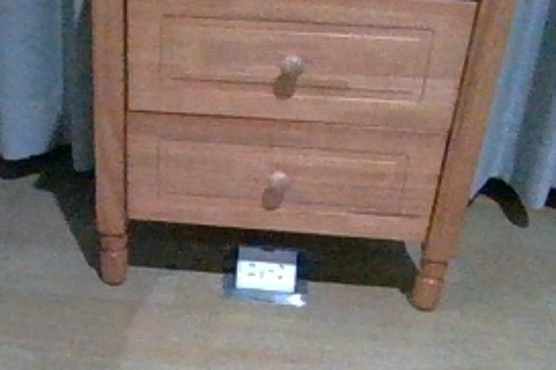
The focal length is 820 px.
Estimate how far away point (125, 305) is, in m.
1.064
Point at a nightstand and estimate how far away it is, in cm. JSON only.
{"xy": [301, 33], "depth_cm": 86.9}
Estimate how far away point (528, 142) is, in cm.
120.3
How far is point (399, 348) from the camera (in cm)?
98.6
